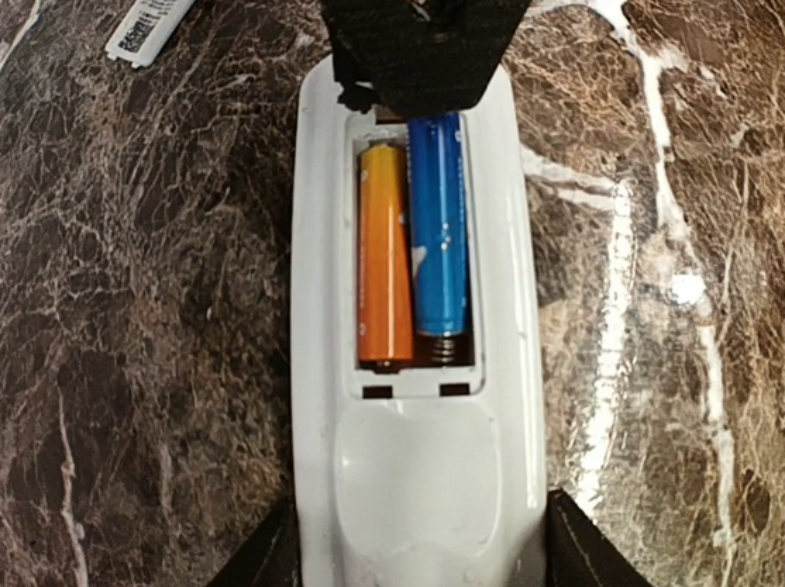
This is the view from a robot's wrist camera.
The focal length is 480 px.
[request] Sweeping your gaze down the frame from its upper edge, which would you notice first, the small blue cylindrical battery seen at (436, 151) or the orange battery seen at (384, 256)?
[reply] The small blue cylindrical battery
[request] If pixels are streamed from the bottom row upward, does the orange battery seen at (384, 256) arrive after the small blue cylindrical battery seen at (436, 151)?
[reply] No
